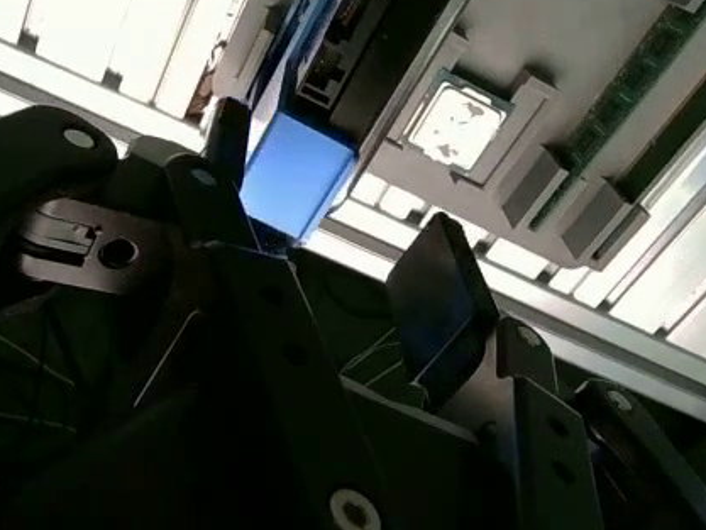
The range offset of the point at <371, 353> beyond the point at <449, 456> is 1.366 m.
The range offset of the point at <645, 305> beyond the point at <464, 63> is 0.086 m.
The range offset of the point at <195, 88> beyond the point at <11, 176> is 0.216 m.
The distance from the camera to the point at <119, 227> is 0.096 m.
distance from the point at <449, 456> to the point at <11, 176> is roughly 0.068 m
